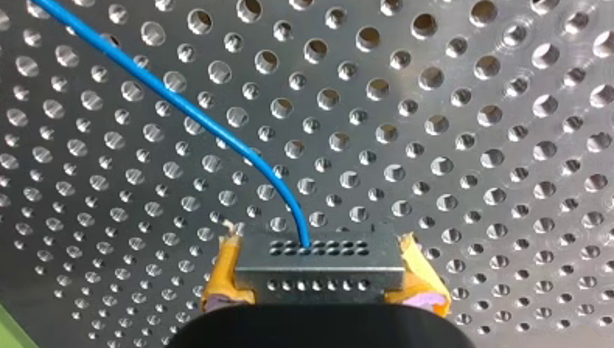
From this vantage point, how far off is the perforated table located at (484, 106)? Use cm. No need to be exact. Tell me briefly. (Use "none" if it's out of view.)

About 18 centimeters from the camera.

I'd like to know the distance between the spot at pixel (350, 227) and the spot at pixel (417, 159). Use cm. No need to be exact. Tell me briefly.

5 centimeters or so.

